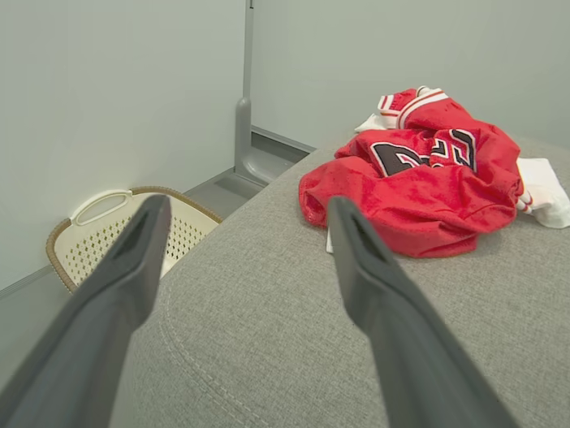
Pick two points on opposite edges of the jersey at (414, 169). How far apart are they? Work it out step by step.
True size: about 15.5 cm
Opposite edges: (344, 146), (515, 203)
Size in pixels = sqrt((515 - 344)^2 + (203 - 146)^2) = 180 px
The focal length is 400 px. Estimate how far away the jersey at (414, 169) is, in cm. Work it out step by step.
Distance from the camera = focal length * true size / size in pixels = 400 * 15.5 / 180 = 34.4 cm
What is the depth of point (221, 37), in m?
0.737
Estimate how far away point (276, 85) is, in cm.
103.9
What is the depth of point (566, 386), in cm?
21.7
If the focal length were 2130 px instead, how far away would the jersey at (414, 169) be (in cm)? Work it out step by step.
Distance from the camera = focal length * true size / size in pixels = 2130 * 15.5 / 180 = 183.4 cm
